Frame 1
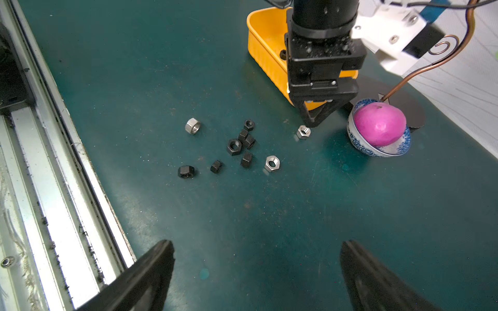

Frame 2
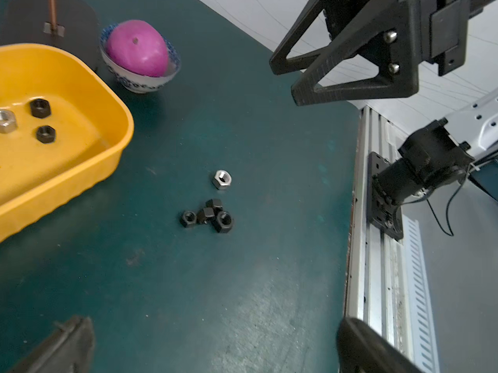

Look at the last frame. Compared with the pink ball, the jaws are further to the right in the image.
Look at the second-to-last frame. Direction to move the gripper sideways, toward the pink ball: right.
